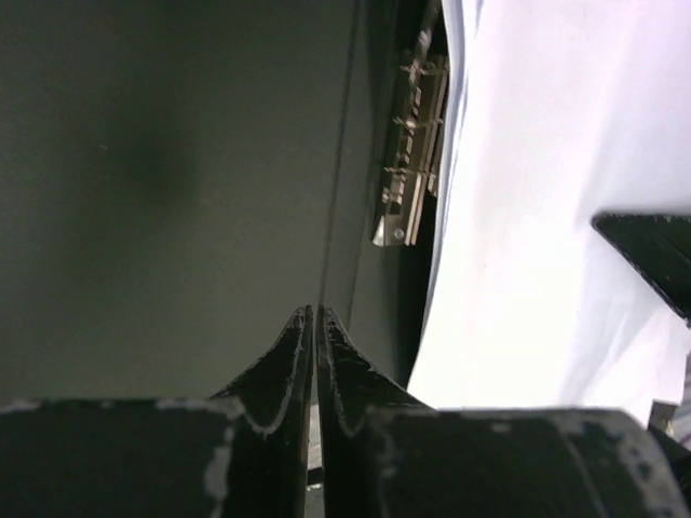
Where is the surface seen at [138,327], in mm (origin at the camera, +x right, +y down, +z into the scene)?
(-99, 33, 218)

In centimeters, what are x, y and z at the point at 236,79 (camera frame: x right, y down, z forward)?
(-4.6, -7.6, 19.6)

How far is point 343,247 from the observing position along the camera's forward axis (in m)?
0.255

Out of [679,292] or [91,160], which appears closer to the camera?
[91,160]

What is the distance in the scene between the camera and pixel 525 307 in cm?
33.4

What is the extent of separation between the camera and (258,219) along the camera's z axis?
22.5cm

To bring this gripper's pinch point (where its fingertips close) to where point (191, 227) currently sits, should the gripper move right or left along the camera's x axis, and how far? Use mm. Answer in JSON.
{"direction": "left", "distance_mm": 61}

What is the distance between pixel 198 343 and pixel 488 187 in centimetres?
18.6

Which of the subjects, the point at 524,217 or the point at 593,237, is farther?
the point at 593,237

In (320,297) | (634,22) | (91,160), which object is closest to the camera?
(91,160)

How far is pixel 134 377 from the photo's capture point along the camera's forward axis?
0.745 feet

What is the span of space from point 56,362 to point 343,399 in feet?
0.607

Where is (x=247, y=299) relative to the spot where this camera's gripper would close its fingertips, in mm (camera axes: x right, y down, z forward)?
(-41, 2, 91)

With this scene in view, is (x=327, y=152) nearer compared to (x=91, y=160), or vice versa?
(x=91, y=160)

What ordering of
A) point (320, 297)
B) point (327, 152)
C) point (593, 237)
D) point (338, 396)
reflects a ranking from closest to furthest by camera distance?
point (338, 396) < point (327, 152) < point (320, 297) < point (593, 237)

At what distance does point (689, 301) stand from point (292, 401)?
0.302 meters

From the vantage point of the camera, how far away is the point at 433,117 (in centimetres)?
24.6

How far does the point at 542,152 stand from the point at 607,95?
0.057 metres

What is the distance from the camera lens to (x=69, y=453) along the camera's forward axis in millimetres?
30

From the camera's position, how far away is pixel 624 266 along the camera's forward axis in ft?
1.103

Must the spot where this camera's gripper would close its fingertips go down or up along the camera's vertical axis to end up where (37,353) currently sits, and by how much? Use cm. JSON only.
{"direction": "down", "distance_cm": 2.3}

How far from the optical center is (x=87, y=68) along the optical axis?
0.556 ft

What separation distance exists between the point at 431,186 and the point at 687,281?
0.172 metres

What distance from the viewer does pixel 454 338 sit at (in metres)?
0.304

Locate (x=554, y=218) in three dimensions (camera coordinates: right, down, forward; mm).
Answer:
(139, -27, 318)

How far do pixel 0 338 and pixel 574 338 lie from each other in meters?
0.363

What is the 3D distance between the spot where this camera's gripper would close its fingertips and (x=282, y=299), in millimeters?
103
